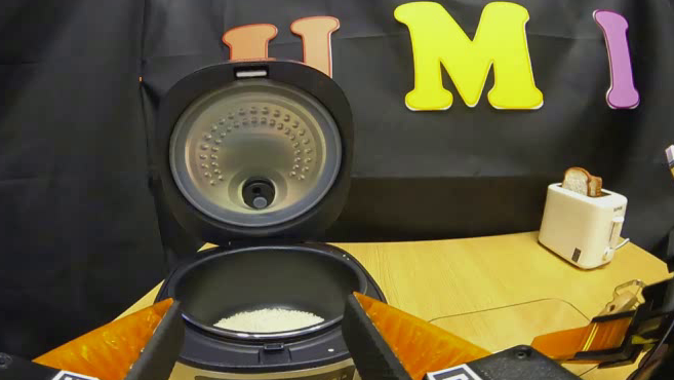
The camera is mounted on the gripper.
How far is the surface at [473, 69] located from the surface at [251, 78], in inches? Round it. 22
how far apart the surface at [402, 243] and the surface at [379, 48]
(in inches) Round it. 20
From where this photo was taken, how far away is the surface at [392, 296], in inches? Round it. 21
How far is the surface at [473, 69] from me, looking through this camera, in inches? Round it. 25
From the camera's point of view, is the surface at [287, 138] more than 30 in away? No
